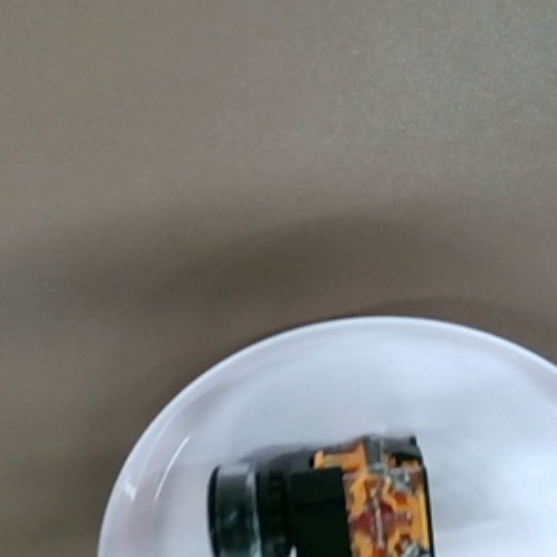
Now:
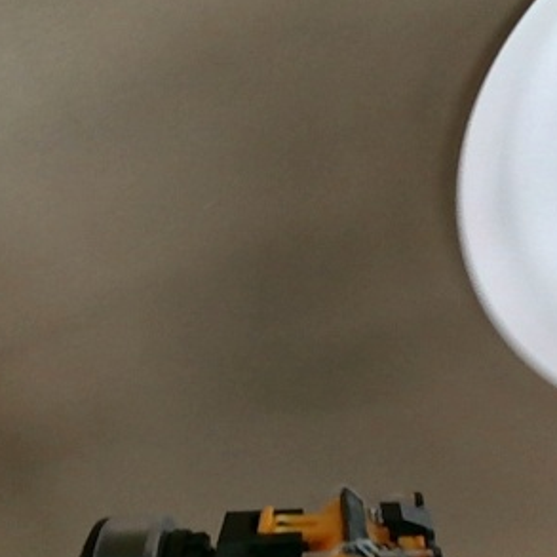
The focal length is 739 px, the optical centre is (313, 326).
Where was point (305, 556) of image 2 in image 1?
moved
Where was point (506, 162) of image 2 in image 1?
[160, 522]
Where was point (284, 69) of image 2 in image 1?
out of view
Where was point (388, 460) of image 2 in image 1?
out of view
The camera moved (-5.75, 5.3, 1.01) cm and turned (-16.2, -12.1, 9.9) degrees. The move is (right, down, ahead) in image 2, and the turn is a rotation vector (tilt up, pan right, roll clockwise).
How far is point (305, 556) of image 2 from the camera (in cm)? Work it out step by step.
In image 1: it moved, so can't triangulate
Estimated depth ≈ 13.4 cm
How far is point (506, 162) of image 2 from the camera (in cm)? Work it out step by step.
In image 1: (160, 522)
Lens distortion: small
Without the rotation = (160, 522) rotated by (16.2, 12.1, -9.9) degrees = (337, 316)
Disparity in x = 337 − 506 = -169 px
Pixels from centre = 337 − 313 = 24 px
Depth = (focal length × move right − pixels from centre × move ahead) ÷ disparity = (739 × (-5.75) − 24 × 1.01) ÷ (-169) = (-4249.25 − 24.24) ÷ (-169) = -4273.49 ÷ (-169) = 25.3 cm
